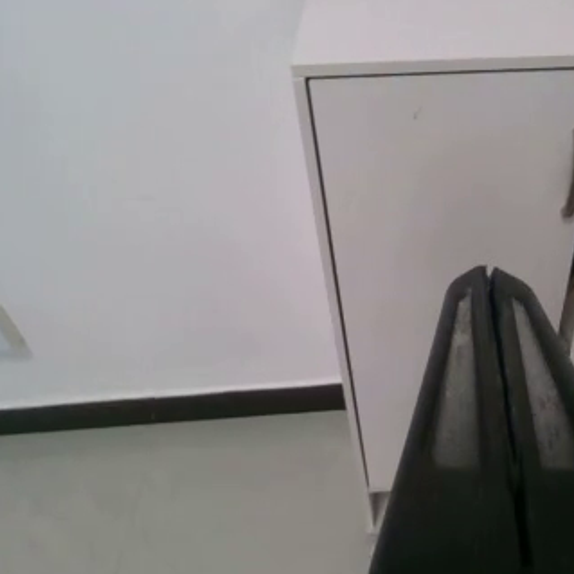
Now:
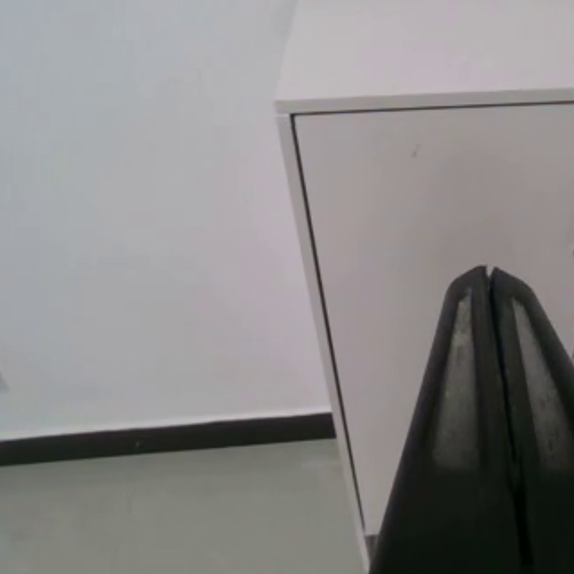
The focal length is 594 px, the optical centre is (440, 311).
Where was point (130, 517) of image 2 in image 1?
[147, 480]
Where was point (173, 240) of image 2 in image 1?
[192, 213]
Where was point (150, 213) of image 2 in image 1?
[171, 186]
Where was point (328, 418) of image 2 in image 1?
[338, 389]
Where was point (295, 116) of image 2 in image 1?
[310, 79]
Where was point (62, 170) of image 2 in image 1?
[91, 145]
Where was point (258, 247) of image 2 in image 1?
[270, 220]
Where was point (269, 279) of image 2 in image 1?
[280, 252]
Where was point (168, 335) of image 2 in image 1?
[185, 306]
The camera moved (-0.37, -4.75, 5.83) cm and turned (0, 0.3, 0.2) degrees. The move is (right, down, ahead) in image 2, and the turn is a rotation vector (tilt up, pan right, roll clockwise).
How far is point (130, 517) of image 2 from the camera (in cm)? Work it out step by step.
In image 1: (147, 480)
Lens distortion: small
Without the rotation = (147, 480) rotated by (0, -0.3, -0.2) degrees = (144, 481)
Shift in y = 481 − 517 = -36 px
Pixels from centre = 481 − 311 = 170 px
Depth = (focal length × move down − pixels from centre × move ahead) / shift = (594 × (-4.75) − 170 × 5.83) / (-36) = (-2821.5 − 991.1) / (-36) = -3812.6 / (-36) = 105.9 cm
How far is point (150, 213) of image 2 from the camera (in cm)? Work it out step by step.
In image 1: (171, 186)
Lens distortion: small
Without the rotation = (171, 186) rotated by (0, -0.3, -0.2) degrees = (167, 187)
Shift in y = 187 − 213 = -26 px
Pixels from centre = 187 − 311 = -124 px
Depth = (focal length × move down − pixels from centre × move ahead) / shift = (594 × (-4.75) − (-124) × 5.83) / (-26) = (-2821.5 − (-722.92)) / (-26) = -2098.58 / (-26) = 80.7 cm
